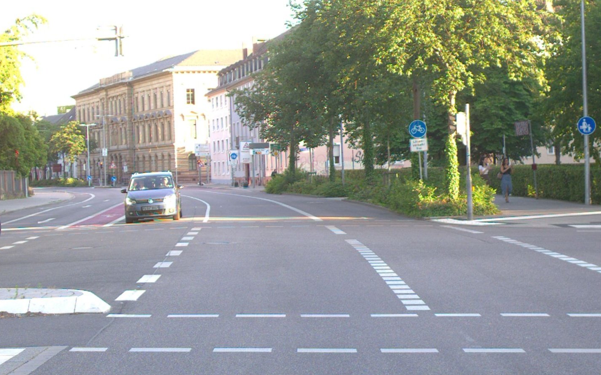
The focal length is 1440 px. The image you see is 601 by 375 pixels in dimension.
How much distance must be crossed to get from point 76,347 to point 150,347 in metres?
0.64

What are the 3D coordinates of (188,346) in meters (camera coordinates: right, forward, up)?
(-0.97, 12.52, -1.38)

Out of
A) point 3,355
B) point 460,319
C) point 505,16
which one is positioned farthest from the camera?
point 505,16

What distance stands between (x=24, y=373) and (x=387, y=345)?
3409 mm

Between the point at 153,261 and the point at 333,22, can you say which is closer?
the point at 153,261

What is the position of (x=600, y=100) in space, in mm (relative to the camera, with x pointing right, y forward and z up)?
(10997, 52774, 3154)

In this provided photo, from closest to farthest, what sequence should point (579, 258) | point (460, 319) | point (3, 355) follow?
point (3, 355)
point (460, 319)
point (579, 258)

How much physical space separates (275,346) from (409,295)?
16.8 ft

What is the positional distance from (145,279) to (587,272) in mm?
6477

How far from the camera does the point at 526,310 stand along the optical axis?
15.7 m

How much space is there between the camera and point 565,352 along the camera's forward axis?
12.1 m

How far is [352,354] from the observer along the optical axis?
472 inches

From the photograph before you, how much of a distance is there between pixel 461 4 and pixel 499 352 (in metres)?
32.6

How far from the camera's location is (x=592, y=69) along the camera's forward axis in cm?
5412

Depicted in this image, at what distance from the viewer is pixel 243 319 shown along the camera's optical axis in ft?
49.0

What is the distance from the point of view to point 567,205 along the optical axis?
4702 cm

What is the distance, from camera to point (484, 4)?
45147mm

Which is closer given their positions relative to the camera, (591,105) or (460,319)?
(460,319)

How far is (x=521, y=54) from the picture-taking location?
4283 cm

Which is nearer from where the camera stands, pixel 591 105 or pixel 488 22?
pixel 488 22

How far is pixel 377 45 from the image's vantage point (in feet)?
149

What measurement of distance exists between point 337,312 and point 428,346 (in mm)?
3279

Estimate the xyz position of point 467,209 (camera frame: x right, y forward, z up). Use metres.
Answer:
(5.05, 43.56, -0.65)
